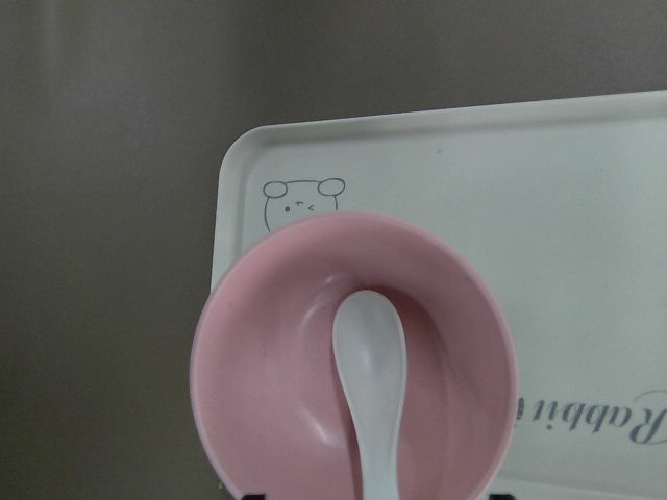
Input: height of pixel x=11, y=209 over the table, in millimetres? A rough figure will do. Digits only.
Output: 0
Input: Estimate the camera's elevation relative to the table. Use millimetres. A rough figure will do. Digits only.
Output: 298
